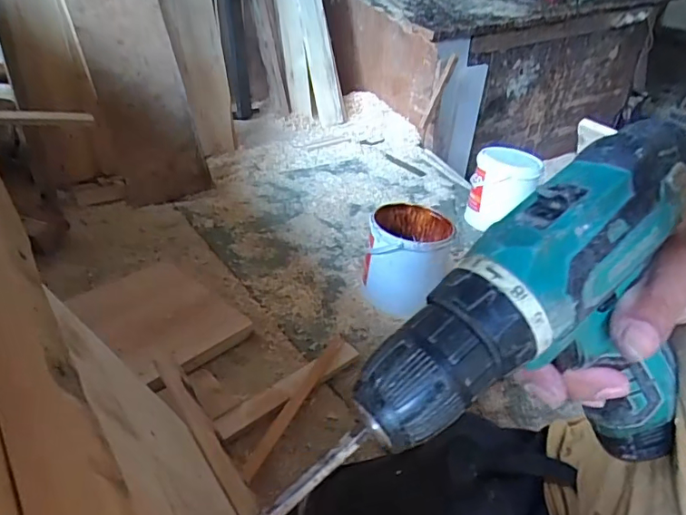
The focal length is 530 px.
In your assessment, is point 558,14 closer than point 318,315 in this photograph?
No

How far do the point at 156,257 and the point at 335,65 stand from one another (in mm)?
1201

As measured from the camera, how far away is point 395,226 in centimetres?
120.4

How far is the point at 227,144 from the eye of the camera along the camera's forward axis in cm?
225.7

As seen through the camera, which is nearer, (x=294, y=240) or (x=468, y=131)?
(x=294, y=240)

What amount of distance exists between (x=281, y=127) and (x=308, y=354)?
1.305 metres

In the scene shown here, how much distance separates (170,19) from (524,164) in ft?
4.092

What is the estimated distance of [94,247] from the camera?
4.097ft

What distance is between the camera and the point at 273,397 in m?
0.895

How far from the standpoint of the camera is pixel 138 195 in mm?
1503

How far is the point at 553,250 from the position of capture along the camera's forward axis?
0.194m

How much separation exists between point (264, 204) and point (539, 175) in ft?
2.563

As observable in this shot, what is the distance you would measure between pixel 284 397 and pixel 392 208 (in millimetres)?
495

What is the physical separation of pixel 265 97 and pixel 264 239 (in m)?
1.129

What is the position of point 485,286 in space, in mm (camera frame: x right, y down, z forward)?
(51, 11, 191)

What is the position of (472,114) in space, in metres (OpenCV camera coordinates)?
(0.516, -0.571, 2.109)

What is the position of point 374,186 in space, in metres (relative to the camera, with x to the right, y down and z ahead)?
(0.101, -0.229, 1.700)

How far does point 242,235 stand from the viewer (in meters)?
1.367

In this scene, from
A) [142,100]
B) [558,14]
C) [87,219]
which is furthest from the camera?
[558,14]

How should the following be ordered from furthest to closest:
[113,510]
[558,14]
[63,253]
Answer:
[558,14] → [63,253] → [113,510]

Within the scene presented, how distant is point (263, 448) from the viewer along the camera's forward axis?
816mm

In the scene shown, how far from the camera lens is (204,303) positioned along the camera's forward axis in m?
1.094

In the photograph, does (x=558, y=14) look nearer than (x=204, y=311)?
No
